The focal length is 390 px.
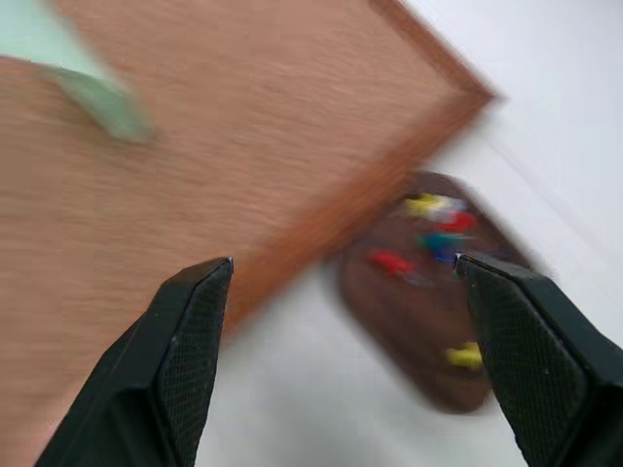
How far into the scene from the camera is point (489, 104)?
0.21m

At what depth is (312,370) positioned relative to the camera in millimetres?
144

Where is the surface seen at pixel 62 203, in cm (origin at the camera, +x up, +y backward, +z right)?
(1.0, -13.3, -8.6)

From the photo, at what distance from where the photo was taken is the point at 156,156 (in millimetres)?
149

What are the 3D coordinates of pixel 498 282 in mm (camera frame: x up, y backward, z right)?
(-11, -82, 42)

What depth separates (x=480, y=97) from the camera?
213 millimetres

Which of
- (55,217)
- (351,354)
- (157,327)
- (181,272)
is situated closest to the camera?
(157,327)

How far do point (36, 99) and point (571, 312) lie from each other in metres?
0.18

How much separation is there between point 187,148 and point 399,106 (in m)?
0.11

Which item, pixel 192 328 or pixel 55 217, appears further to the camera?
pixel 55 217

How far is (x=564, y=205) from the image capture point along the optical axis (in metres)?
0.22

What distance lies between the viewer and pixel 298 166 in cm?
16.6

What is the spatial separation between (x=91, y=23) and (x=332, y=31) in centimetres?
11.5

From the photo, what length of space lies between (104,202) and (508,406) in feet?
0.45

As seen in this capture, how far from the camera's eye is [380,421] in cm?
14.6

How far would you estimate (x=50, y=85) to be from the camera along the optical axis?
146 mm

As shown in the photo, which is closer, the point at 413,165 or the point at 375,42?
the point at 413,165

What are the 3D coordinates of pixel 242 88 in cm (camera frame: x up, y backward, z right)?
(6.6, -17.3, -2.9)

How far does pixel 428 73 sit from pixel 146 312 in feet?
0.66

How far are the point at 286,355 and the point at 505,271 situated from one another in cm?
8.8

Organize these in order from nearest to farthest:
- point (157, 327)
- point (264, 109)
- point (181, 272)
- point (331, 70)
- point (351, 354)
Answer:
point (157, 327) → point (181, 272) → point (351, 354) → point (264, 109) → point (331, 70)

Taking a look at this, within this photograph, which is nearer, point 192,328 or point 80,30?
point 192,328

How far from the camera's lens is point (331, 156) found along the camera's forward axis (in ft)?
0.57
